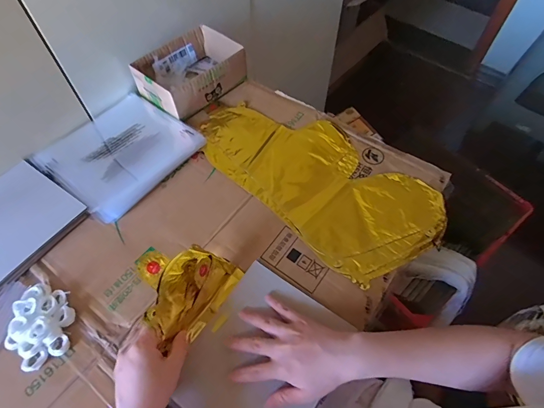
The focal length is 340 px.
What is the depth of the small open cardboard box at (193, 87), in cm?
65.5
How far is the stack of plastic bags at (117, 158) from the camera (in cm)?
59.4
